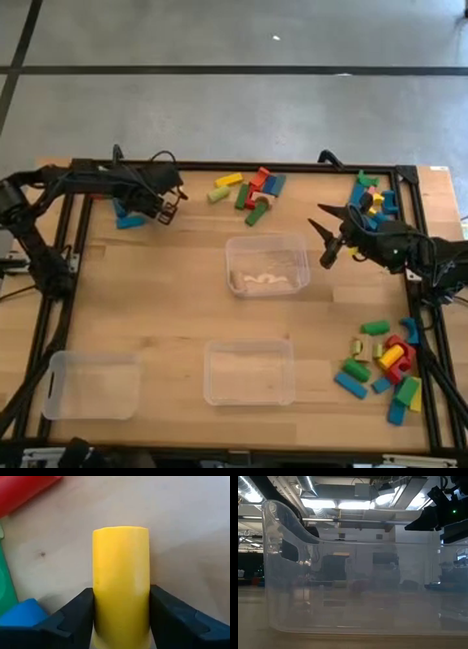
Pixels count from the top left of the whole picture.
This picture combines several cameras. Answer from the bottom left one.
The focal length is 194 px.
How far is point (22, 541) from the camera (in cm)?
15.7
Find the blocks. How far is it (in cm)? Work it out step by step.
Location: (120, 587)
Edge pixels: (93, 591), (150, 591)
Size in pixels = 150 − 93 = 57 px
True size ≈ 2.8 cm
Depth = focal length × true size ÷ size in pixels = 194 × 2.8 ÷ 57 = 9.5 cm
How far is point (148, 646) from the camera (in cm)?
9.8
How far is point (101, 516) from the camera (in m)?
0.131
